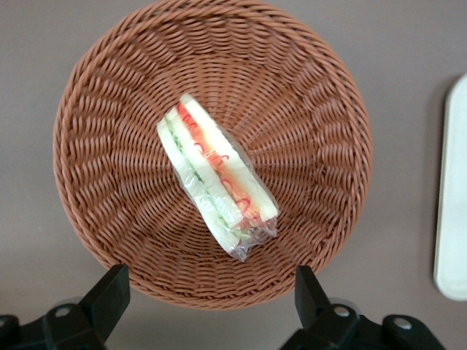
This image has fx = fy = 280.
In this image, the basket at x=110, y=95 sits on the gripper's left.
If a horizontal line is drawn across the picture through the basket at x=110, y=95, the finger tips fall below it.
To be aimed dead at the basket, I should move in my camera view up.
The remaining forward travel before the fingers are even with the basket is 13 cm.
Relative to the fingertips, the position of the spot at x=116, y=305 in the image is lower.
